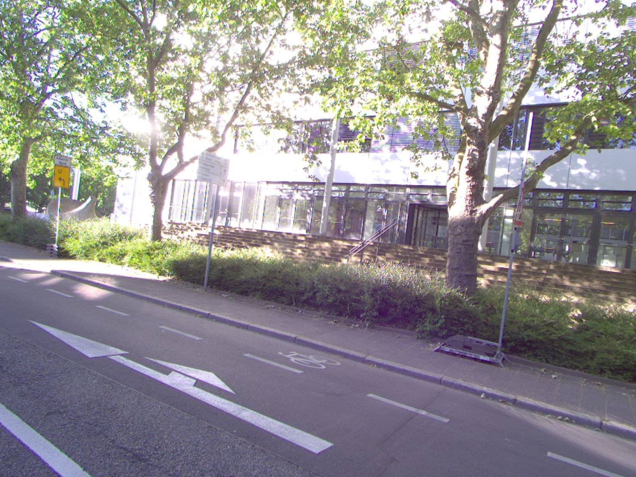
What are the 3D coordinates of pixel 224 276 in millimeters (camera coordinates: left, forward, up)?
(2523, 11460, -993)

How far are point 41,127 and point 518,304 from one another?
23.4 metres

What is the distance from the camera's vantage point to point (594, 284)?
42.3ft

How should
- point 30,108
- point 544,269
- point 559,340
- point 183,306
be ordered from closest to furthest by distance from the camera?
point 559,340 < point 183,306 < point 544,269 < point 30,108

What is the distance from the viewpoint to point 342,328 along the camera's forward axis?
8549 millimetres

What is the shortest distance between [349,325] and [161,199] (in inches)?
332

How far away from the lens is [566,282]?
13316mm

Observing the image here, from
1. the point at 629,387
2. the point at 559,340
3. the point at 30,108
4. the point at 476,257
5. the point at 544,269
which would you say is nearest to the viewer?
the point at 629,387

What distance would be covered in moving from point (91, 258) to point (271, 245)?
7.79m

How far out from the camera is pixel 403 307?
8.44 m

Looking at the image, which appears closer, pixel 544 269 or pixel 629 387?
pixel 629 387

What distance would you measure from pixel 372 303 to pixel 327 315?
1.21 meters

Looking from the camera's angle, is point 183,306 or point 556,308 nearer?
point 556,308

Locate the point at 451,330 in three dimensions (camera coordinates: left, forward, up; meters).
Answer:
(-2.56, 7.98, -1.71)

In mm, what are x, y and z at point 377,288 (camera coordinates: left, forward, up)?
(-1254, 8841, -1020)

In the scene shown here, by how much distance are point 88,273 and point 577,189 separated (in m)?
19.0

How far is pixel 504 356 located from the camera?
23.7 feet

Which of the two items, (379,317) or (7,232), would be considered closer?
(379,317)

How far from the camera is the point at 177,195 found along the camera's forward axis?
111 ft

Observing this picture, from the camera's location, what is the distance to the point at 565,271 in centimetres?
1393

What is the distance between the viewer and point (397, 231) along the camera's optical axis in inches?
892

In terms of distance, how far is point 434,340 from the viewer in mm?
7977

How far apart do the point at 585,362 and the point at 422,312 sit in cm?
284
